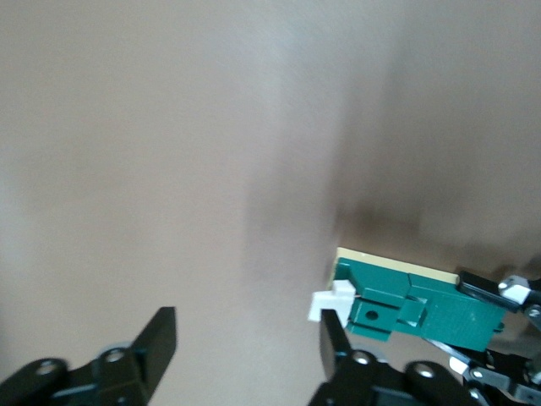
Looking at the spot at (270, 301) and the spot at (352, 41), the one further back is the spot at (270, 301).
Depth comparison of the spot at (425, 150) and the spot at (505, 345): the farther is the spot at (505, 345).
